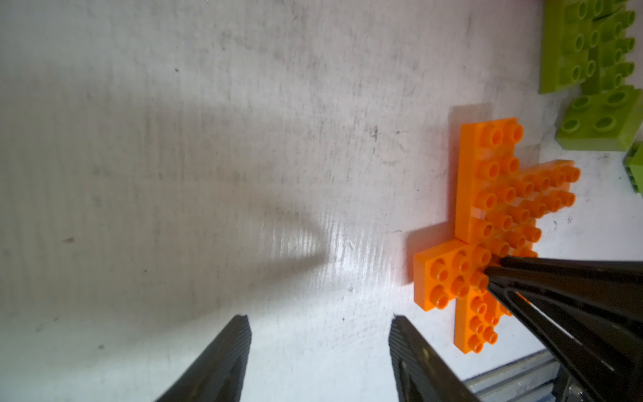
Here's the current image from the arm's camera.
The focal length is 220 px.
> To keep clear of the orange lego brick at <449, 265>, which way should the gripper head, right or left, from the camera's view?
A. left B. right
A
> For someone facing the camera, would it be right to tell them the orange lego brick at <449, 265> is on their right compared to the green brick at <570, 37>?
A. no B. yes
B
